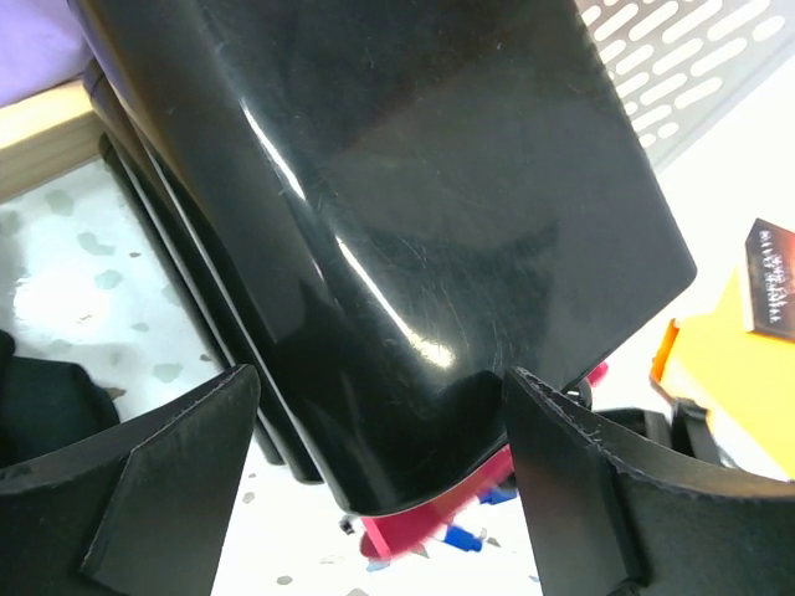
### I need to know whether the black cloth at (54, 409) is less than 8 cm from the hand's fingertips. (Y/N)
N.

